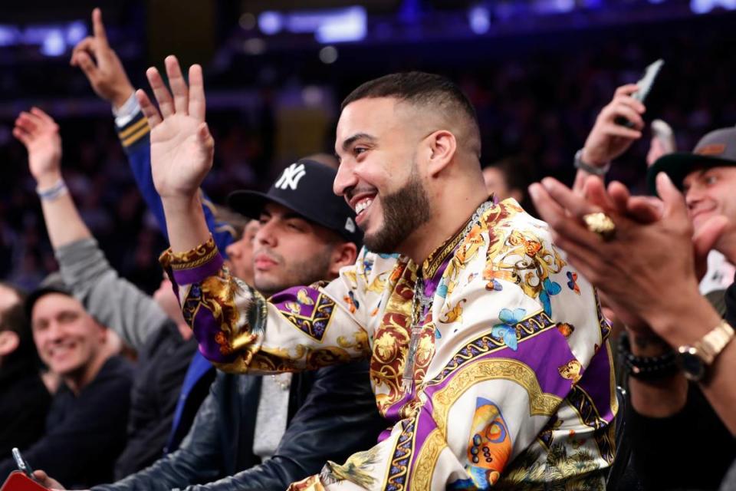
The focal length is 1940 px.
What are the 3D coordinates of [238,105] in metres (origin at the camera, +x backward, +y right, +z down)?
(-24.92, -1.67, -1.80)

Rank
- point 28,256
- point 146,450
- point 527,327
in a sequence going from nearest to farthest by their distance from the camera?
point 527,327, point 146,450, point 28,256

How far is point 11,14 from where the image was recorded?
26.0m

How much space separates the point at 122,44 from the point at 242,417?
19470 millimetres

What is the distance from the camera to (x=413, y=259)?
439cm

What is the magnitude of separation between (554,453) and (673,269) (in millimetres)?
1196

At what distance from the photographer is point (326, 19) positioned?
24.7 meters

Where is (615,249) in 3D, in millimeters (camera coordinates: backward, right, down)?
(-2615, 333, 6)

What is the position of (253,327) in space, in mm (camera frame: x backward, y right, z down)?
(-4488, -265, 191)

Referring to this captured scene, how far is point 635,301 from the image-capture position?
2672 millimetres

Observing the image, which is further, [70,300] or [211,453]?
[70,300]

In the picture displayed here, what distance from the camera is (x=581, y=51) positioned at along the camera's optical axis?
22.8 metres

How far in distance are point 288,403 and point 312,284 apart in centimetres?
34

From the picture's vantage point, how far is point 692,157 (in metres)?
5.75

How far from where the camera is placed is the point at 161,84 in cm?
441

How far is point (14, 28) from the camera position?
85.5 ft

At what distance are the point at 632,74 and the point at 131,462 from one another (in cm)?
1424

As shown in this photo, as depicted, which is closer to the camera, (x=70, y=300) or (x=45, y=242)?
(x=70, y=300)

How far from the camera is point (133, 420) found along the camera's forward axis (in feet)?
24.8

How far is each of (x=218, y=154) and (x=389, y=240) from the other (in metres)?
19.4

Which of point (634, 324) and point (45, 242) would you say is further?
point (45, 242)

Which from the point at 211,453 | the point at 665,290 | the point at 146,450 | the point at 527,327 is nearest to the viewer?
the point at 665,290

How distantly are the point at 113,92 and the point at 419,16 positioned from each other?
17486 millimetres
